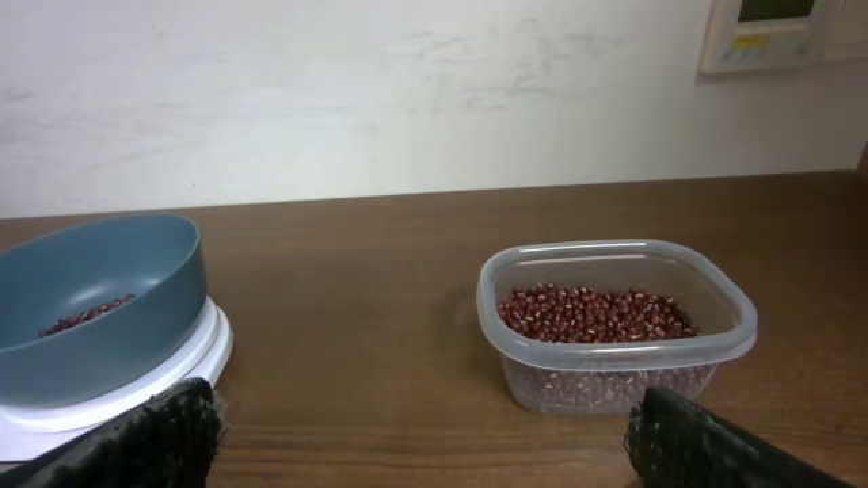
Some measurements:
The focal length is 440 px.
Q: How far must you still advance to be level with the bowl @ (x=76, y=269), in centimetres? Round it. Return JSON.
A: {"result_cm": 24}
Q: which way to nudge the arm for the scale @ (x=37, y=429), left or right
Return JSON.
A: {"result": "left"}
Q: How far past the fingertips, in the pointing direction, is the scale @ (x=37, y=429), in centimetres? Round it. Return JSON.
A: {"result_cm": 12}
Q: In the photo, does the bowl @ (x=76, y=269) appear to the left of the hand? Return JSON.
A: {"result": true}
